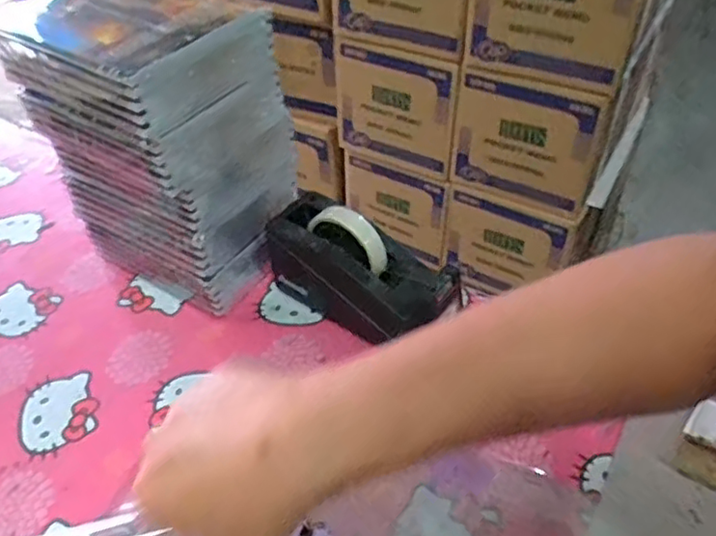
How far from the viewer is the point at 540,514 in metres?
0.511

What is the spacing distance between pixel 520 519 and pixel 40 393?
46.2 centimetres

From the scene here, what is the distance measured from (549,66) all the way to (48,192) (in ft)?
2.958

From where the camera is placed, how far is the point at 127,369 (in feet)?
2.108

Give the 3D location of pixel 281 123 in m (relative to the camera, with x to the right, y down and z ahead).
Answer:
(-0.076, -0.144, 0.636)

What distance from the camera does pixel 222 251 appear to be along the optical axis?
2.123 feet

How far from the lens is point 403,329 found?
0.595 meters

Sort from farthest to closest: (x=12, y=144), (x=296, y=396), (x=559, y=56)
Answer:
(x=559, y=56), (x=12, y=144), (x=296, y=396)

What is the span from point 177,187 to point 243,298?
0.573ft

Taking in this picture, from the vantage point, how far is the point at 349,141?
1.595m

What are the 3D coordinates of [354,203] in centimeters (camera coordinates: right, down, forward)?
(-0.9, -16.9, 168.0)

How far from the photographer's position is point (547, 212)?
1.403 metres

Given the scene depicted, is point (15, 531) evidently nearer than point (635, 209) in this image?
Yes

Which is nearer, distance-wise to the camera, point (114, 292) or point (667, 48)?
point (114, 292)

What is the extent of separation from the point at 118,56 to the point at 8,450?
363mm

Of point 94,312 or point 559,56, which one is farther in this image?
point 559,56

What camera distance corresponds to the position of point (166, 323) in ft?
2.224

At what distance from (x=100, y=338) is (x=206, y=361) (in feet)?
0.403

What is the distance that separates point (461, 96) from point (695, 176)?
49.0cm

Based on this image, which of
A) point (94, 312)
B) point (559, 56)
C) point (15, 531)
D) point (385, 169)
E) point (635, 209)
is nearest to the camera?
point (15, 531)

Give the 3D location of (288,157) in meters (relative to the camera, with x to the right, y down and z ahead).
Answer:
(-0.073, -0.116, 0.671)

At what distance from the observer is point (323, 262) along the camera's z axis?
0.622 meters

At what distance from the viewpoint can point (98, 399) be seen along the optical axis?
61.8cm
